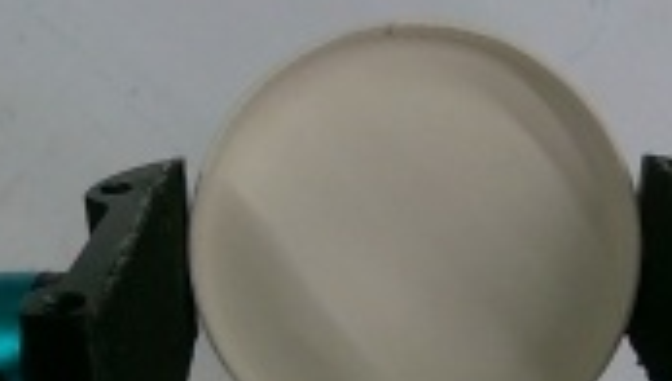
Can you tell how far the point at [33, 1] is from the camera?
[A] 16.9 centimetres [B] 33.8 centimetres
B
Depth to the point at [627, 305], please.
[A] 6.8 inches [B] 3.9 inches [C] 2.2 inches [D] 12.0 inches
B
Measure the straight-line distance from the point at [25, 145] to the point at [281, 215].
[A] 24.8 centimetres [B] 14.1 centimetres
A
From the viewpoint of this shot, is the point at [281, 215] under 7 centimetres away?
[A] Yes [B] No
B
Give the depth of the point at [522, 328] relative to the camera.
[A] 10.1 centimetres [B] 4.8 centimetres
A
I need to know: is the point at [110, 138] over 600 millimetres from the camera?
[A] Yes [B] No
B
